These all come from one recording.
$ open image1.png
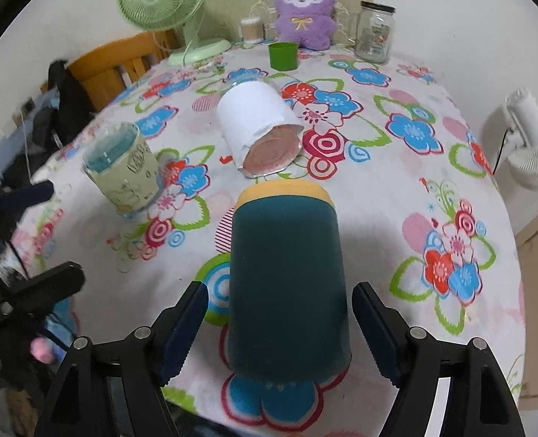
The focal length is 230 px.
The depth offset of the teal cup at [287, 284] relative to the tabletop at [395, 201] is -8.3 centimetres.
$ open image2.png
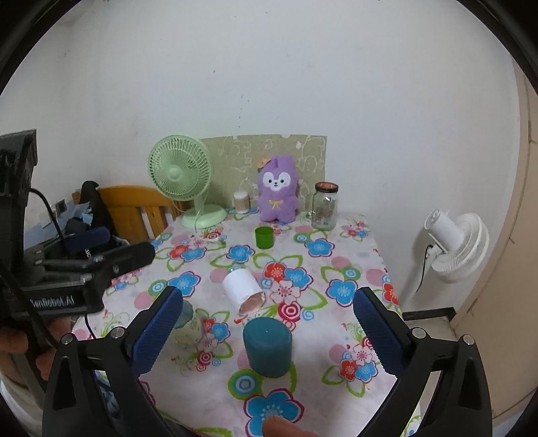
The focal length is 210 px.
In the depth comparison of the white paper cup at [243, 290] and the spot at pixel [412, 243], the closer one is the white paper cup at [243, 290].
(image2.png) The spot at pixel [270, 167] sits 67.8 centimetres from the camera.
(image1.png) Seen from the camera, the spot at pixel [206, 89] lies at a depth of 33.9 centimetres.
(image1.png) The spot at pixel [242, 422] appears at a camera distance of 10.7 centimetres.
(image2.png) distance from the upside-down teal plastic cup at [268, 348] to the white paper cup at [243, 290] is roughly 15.0 centimetres
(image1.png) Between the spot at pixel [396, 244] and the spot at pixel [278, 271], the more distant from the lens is the spot at pixel [396, 244].
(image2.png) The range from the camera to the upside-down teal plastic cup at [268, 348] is 21.5 centimetres.
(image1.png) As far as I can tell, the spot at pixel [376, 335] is 7.8 centimetres from the camera.
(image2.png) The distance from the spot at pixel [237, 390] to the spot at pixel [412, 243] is 87.7 centimetres.
